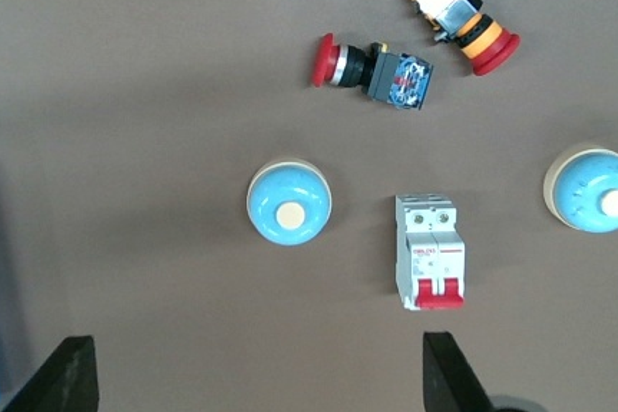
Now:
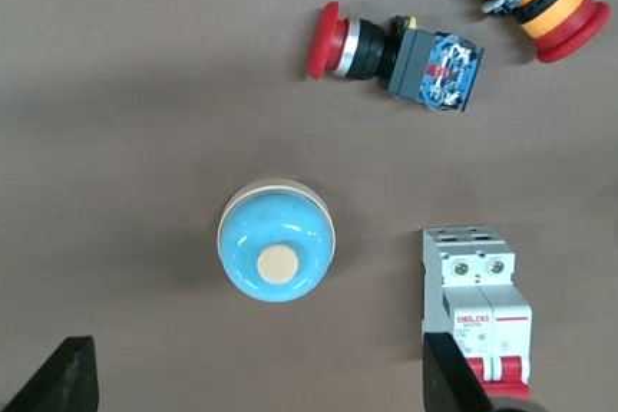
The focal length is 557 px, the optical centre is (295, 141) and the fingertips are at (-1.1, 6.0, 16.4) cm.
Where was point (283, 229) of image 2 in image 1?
[294, 192]
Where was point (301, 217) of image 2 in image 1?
[307, 184]
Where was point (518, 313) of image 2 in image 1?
[455, 247]
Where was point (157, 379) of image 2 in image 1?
[200, 306]
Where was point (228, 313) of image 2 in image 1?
[253, 254]
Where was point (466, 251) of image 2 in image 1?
[423, 207]
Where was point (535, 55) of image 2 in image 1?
[472, 70]
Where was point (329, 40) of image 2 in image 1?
[326, 60]
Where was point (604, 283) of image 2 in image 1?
[528, 235]
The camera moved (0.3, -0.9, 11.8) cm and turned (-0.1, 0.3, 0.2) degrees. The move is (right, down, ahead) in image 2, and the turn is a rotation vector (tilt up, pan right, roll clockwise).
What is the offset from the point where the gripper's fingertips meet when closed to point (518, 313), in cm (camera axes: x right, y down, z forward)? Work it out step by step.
In image 1: (455, 247)
Lens distortion: small
Corrected for the turn = (455, 247) rotated by (0.1, -0.3, -0.2) degrees = (452, 245)
Parallax in y = 245 - 313 = -68 px
Pixels from centre = 245 - 141 = 104 px
Depth = (focal length * move down - pixels from centre * move ahead) / parallax = (557 * (-0.9) - 104 * 11.8) / (-68) = (-501.3 - 1227.2) / (-68) = -1728.5 / (-68) = 25.4 cm
Right of the camera = (x - centre x) * depth / focal length = (518 - 295) * 25.4 / 557 = 10.2 cm
Down from the camera = (y - centre y) * depth / focal length = (313 - 141) * 25.4 / 557 = 7.8 cm
From the fingertips = (right, down, depth) - fingertips = (10.2, 7.8, 25.4) - (-1.1, 6.0, 16.4) = (11.3, 1.8, 9.0) cm
Would the fingertips close on that exact spot? no
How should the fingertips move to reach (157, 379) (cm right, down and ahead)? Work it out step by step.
In image 1: (200, 306)
Lens distortion: small
Corrected for the turn = (200, 306) rotated by (0.1, -0.3, -0.2) degrees = (198, 305)
Parallax in y = 305 - 379 = -74 px
Pixels from centre = 305 - 141 = 164 px
Depth = (focal length * move down - pixels from centre * move ahead) / parallax = (557 * (-0.9) - 164 * 11.8) / (-74) = (-501.3 - 1935.2) / (-74) = -2436.5 / (-74) = 32.9 cm
Right of the camera ≈ -8.3 cm
Down from the camera ≈ 14.2 cm
From the fingertips = (right, down, depth) - fingertips = (-8.3, 14.2, 32.9) - (-1.1, 6.0, 16.4) = (-7.2, 8.2, 16.5) cm
Would the fingertips close on that exact spot? no
